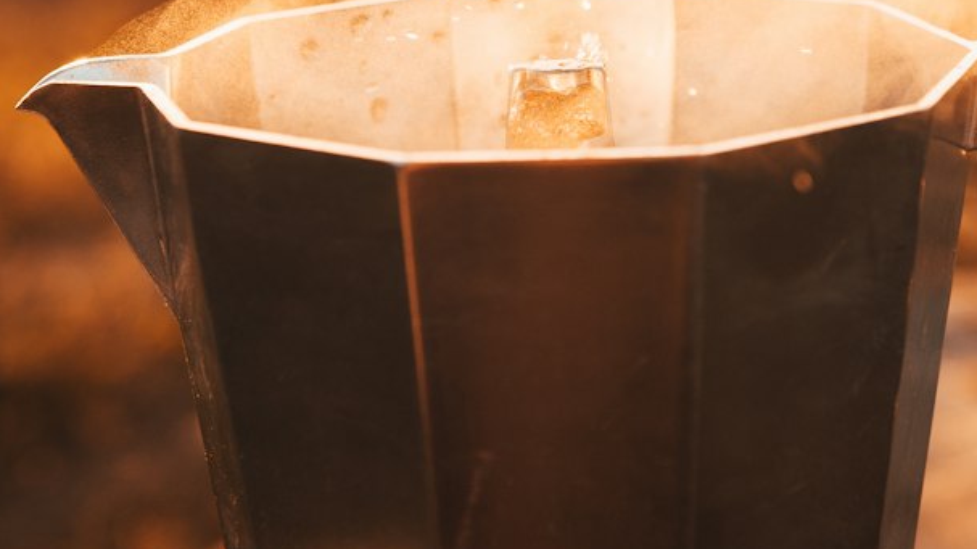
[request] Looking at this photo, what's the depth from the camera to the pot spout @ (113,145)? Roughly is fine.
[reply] From the viewpoint of this photo, the pot spout @ (113,145) is 27 centimetres away.
